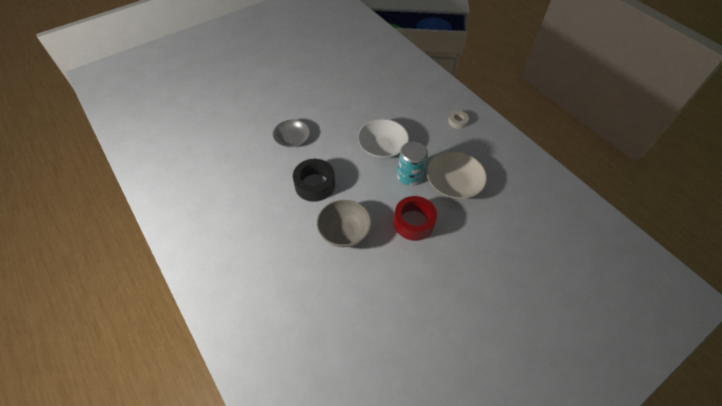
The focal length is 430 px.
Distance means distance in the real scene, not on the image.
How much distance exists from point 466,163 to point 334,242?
45.2 centimetres

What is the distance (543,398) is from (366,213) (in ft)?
1.874

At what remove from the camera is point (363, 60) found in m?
1.516

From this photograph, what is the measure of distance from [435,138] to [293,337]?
71.8 cm

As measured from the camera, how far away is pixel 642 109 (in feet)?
7.541

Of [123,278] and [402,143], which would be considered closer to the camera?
[402,143]

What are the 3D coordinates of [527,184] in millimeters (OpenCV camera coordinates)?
(471, -51, 1213)

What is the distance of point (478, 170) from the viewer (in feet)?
3.978

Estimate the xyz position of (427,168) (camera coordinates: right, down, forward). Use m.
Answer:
(0.186, -0.096, 1.199)

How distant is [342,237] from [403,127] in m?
0.397

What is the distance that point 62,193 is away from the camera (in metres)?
2.328

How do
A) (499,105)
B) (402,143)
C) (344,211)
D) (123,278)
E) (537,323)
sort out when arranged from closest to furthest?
(537,323) < (344,211) < (402,143) < (123,278) < (499,105)

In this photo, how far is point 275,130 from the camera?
1297 millimetres

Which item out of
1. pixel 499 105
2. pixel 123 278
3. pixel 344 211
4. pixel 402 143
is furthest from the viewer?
pixel 499 105

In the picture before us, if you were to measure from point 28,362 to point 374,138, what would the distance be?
1790mm

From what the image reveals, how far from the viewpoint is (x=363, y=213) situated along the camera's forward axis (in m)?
1.116

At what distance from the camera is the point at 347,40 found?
1578mm

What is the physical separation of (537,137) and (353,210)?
6.113 ft

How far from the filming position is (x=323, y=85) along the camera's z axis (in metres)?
1.439

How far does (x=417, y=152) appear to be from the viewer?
1.133m

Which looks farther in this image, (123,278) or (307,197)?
(123,278)

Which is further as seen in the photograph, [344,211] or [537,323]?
[344,211]

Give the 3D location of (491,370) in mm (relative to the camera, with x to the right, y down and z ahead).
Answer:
(283, 365, 931)
